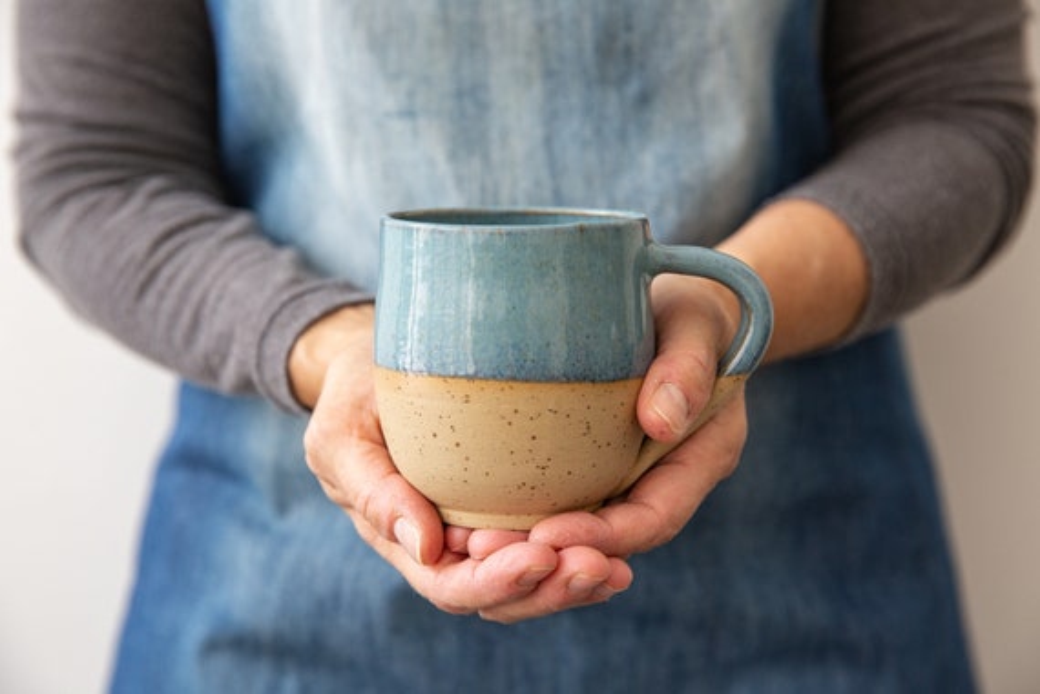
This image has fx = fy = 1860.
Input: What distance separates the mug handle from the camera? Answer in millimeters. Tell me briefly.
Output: Roughly 568 mm from the viewpoint.
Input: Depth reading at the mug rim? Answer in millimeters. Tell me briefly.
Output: 595 mm or so.
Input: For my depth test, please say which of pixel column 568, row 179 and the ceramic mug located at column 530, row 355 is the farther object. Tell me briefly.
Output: It's pixel column 568, row 179.
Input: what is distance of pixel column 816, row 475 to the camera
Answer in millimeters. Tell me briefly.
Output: Roughly 759 mm from the viewpoint.
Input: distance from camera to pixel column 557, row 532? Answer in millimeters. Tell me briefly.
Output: 562 mm from the camera.
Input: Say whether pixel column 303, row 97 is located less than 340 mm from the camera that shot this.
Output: no
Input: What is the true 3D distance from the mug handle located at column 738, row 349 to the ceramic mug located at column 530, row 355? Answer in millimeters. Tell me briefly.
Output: I'd say 69 mm.
